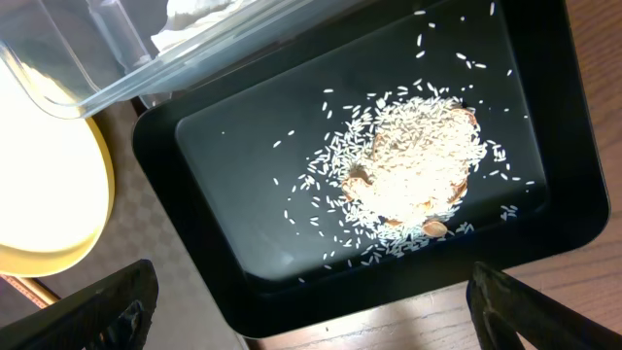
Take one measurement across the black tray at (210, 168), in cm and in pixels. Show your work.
True size ≈ 27.7 cm
Edge pixels: (169, 214), (582, 94)
Size in the image = √((582 - 169)² + (214 - 94)²) = 430 px
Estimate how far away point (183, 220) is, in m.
0.234
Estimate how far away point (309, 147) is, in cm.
24.0
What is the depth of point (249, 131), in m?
0.241
